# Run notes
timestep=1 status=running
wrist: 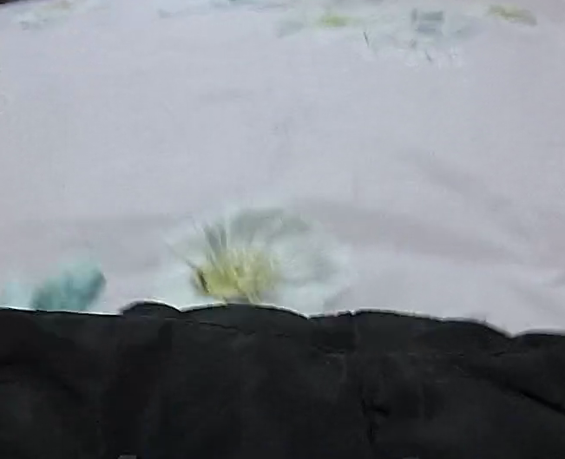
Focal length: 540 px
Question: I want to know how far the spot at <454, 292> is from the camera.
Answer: 0.247 m

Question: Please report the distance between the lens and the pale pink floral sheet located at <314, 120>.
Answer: 0.392 m

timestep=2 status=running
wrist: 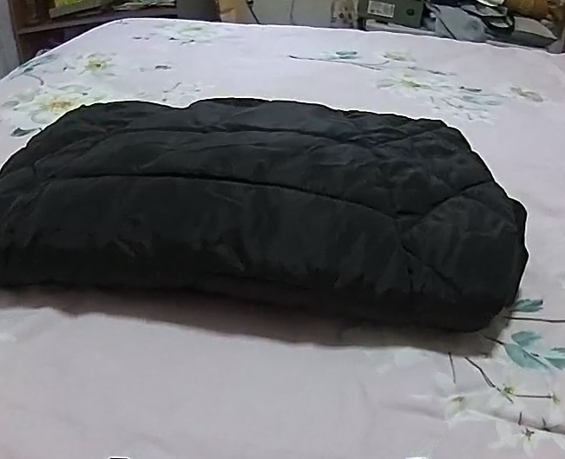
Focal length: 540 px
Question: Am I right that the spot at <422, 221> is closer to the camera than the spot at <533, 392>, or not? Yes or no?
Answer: no

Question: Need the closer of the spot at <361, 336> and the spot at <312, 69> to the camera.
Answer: the spot at <361, 336>

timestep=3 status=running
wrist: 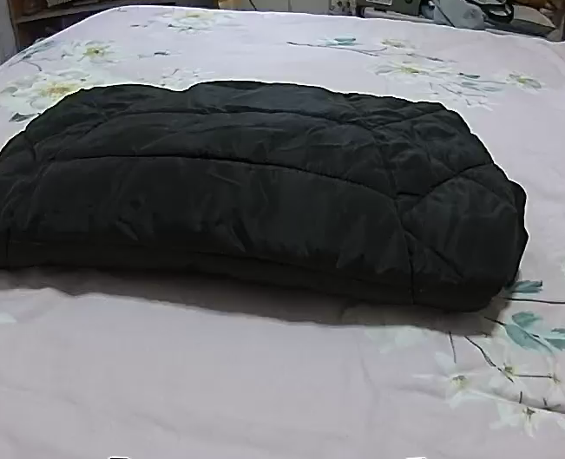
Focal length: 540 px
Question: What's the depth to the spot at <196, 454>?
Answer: 0.306 m

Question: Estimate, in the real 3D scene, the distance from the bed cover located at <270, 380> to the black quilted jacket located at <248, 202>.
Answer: 0.133 m

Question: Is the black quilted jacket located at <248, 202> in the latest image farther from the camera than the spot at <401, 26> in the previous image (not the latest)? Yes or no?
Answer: no

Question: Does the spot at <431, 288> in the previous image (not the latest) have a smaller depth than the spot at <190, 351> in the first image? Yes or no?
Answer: no

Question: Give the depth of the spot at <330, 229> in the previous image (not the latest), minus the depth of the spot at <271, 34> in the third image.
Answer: -0.697 m

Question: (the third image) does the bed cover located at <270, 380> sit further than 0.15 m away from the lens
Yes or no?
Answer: yes

